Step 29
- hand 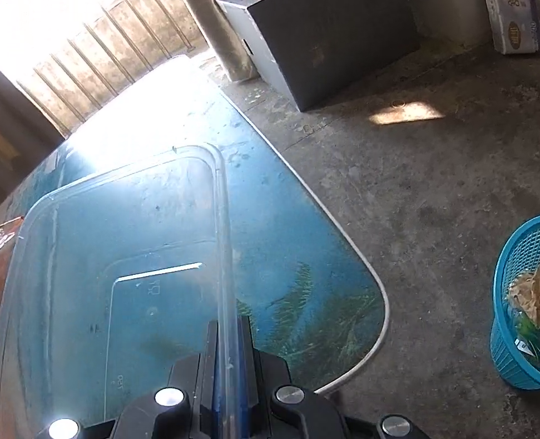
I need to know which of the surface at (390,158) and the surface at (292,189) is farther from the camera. The surface at (390,158).
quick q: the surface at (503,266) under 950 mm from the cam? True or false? True.
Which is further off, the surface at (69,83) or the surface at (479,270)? The surface at (69,83).
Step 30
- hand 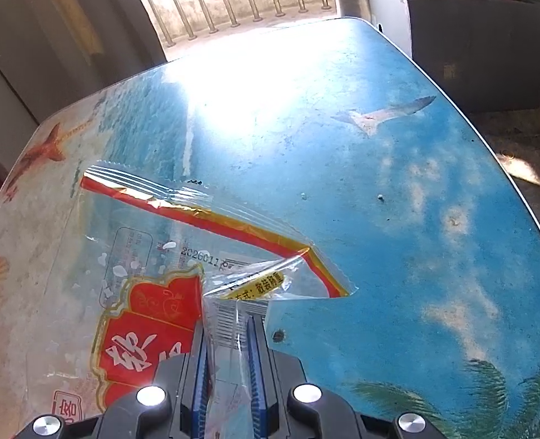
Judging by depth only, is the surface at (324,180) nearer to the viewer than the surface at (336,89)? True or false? True.
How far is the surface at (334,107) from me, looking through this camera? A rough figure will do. 311 mm.
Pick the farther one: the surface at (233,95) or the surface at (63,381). The surface at (233,95).
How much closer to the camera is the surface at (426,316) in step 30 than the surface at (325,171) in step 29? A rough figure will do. 735 mm.
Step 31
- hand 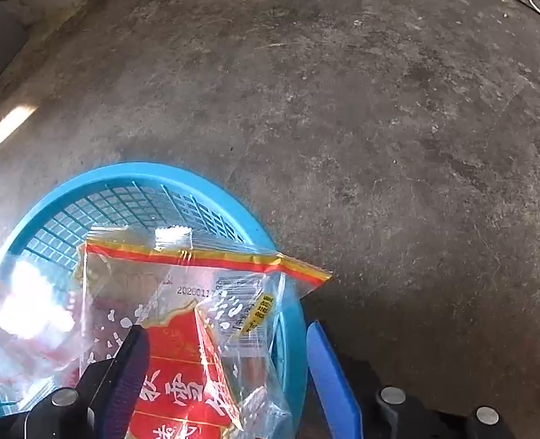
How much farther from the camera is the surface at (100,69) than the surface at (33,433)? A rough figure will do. 544 mm.
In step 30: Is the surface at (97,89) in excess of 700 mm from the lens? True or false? True.
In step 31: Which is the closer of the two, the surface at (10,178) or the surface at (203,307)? The surface at (203,307).
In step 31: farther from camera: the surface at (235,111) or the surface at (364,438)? The surface at (235,111).
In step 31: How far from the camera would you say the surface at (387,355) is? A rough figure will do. 340 mm.
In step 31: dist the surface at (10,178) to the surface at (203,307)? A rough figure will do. 615 mm.
